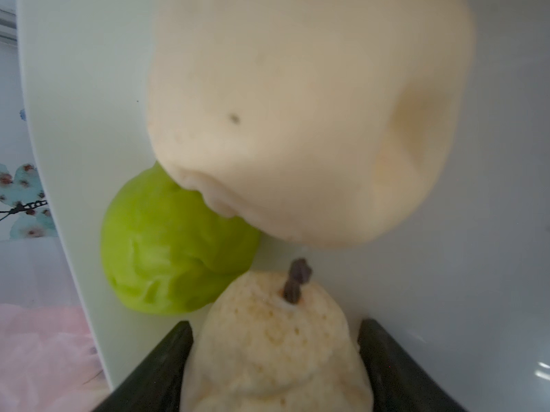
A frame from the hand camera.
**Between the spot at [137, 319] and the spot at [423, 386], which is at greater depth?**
spot at [137, 319]

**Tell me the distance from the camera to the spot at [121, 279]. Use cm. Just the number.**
9.2

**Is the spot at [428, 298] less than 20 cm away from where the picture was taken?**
Yes

